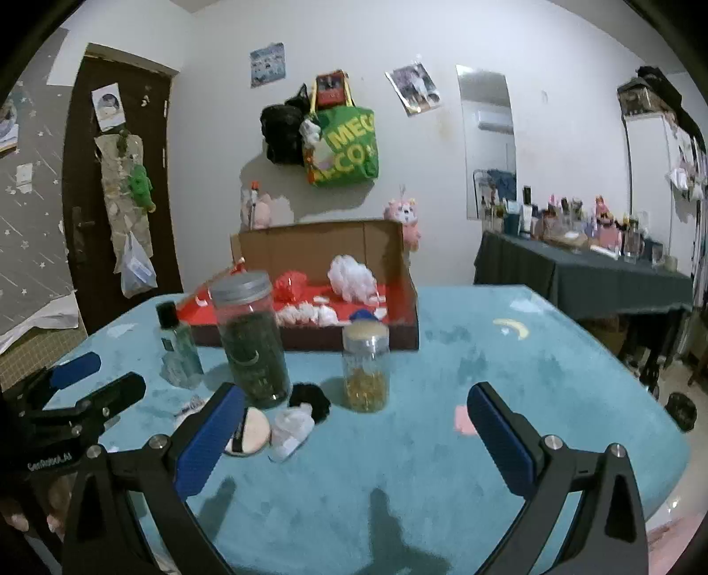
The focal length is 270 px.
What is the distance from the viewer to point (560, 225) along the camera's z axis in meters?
0.939

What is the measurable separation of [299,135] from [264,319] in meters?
1.118

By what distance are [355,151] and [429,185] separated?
0.412m

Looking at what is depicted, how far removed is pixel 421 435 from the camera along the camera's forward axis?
0.211 meters

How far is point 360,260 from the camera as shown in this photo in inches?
21.99

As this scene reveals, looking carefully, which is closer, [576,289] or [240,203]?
[576,289]

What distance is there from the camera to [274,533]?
0.419 ft

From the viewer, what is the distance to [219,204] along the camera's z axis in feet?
4.386

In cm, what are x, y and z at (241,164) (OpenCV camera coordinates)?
(-62.0, -77.7, 124.0)

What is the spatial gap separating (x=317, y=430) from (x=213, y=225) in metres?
1.528

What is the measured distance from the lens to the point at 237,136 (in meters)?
1.178

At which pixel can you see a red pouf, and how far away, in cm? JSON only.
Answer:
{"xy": [290, 283], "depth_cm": 48.4}

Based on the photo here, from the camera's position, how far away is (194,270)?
4.959 feet

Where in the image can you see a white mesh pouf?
(352,274)

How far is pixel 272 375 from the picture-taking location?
0.244 metres

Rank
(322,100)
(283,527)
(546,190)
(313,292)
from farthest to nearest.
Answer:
(546,190)
(322,100)
(313,292)
(283,527)

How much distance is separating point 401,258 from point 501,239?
2.591 ft

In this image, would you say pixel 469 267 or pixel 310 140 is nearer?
pixel 310 140

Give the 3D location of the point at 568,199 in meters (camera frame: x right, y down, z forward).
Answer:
(1.152, -0.580, 1.038)
